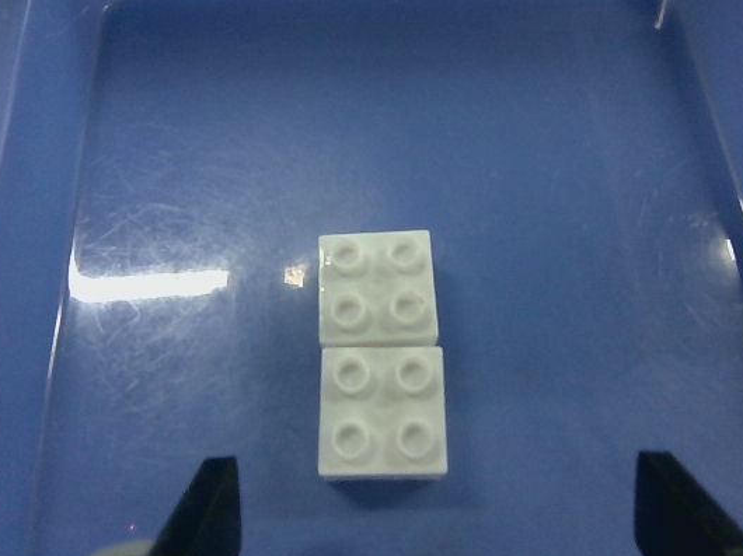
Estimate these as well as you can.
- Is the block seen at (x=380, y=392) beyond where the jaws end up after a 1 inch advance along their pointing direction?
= no
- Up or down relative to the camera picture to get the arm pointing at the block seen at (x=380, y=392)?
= up
